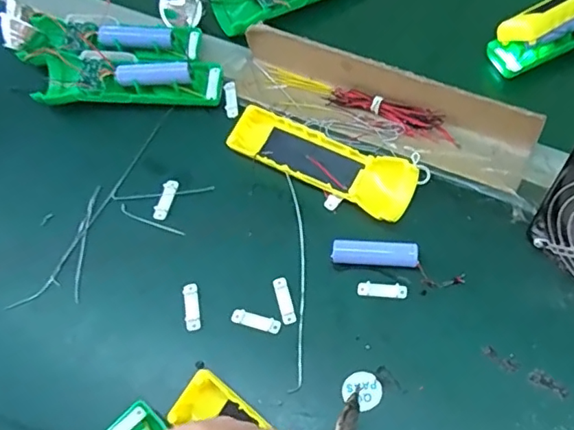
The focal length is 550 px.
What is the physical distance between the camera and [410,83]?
1.529ft

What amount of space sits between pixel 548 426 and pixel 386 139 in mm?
264

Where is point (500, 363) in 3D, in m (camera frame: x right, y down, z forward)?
(0.156, 0.108, 0.381)

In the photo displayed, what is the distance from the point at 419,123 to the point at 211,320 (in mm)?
245

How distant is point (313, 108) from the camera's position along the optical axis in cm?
51.0

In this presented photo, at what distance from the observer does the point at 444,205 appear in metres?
0.45

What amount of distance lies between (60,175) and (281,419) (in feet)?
0.97

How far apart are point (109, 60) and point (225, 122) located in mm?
121

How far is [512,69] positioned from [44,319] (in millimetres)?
466

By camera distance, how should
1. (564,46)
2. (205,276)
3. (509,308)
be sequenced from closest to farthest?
1. (509,308)
2. (205,276)
3. (564,46)

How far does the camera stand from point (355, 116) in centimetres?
50.0

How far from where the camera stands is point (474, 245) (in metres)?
0.43

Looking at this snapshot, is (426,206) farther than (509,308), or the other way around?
(426,206)

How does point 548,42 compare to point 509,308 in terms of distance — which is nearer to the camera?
point 509,308

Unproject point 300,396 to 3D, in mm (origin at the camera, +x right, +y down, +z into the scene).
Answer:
(11, 130, 391)

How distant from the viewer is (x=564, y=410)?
361 mm

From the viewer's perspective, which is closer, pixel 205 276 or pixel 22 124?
pixel 205 276

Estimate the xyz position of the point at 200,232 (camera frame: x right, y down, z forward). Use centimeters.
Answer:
(-7.0, 1.5, 47.1)

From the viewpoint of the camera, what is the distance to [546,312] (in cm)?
39.2

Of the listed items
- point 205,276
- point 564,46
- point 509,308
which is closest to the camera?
point 509,308

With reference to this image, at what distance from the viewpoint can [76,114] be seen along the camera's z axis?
1.800 feet

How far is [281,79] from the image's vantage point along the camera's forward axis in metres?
0.53
